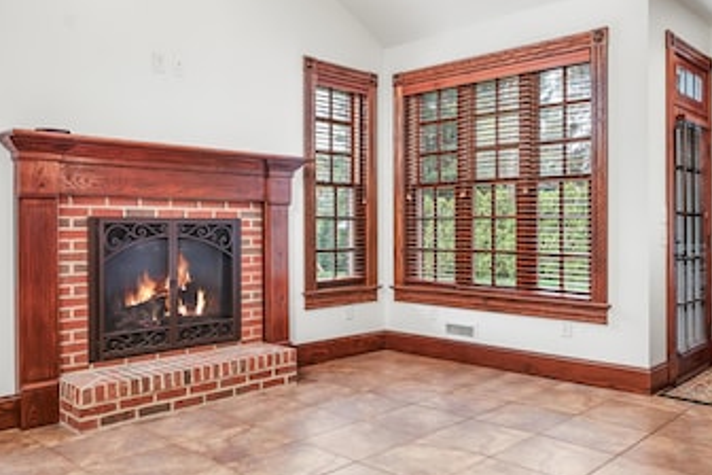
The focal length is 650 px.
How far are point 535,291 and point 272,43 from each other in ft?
9.02

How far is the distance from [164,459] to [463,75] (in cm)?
353

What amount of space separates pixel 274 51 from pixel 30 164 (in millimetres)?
2010

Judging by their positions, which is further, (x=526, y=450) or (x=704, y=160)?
(x=704, y=160)

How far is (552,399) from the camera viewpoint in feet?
13.2

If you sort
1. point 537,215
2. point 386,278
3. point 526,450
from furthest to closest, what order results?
point 386,278, point 537,215, point 526,450

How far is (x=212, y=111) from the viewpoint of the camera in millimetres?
4720

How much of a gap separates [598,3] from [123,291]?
3.69 m

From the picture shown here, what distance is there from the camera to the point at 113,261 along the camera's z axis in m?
4.21

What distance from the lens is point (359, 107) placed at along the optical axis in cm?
571

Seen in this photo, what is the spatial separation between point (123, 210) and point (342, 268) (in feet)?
6.46

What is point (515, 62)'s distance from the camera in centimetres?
479

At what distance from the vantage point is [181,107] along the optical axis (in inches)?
179

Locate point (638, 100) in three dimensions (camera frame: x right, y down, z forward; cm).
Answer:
(189, -91, 412)

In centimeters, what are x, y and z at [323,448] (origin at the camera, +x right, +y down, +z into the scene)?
(-15, 105, 329)

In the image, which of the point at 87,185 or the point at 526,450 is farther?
the point at 87,185

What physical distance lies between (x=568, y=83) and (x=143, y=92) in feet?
9.58

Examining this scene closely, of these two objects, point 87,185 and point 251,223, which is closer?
point 87,185

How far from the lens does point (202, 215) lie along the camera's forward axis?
458cm

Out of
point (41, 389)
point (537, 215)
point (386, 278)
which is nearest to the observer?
point (41, 389)

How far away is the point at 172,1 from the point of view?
449 cm

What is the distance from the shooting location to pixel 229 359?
4352mm

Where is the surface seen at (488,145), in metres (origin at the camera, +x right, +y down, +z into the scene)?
(1.06, -0.73, 5.04)
